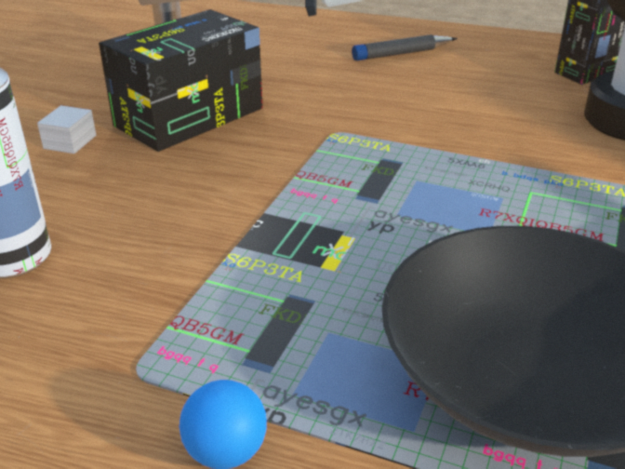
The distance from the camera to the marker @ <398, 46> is 80.9 cm.
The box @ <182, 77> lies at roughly 62.8 cm from the camera.
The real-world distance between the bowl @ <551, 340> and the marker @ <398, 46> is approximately 45.6 cm.
